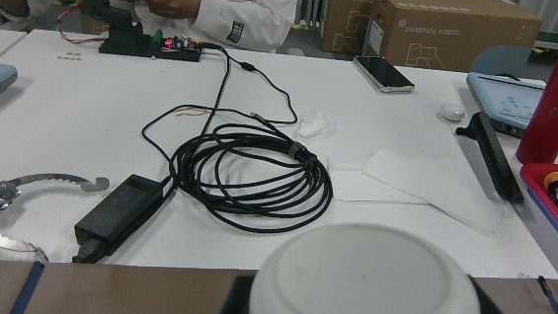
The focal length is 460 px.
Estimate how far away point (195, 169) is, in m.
0.66
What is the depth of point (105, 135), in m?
0.70
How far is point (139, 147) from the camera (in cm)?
68.9
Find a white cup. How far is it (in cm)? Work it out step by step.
Location: (348, 294)
Opposite edges: (251, 296), (476, 296)
Size in the image = 476 - 251 = 225 px
True size: about 6.0 cm
Distance = focal length * true size / size in the image = 460 * 6.0 / 225 = 12.3 cm
